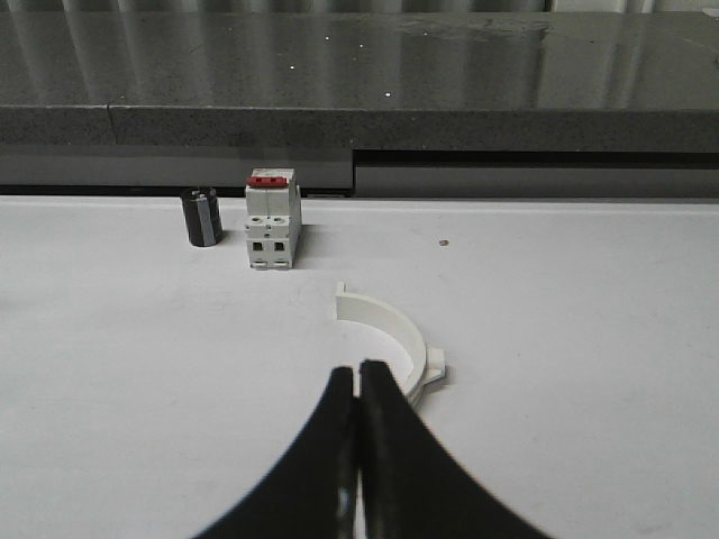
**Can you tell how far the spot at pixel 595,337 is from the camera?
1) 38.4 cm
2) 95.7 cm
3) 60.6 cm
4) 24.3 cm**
1

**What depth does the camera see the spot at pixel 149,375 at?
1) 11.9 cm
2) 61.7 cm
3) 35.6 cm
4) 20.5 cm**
3

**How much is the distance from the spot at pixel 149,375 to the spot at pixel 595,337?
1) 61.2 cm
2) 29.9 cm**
2

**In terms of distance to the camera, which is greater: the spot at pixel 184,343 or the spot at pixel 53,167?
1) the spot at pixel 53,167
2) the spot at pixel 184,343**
1

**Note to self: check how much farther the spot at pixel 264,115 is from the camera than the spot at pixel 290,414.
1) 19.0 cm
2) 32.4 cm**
1

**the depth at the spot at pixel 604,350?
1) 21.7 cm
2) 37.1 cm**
2

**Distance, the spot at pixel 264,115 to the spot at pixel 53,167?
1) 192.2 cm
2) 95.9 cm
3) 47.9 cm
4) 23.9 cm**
4

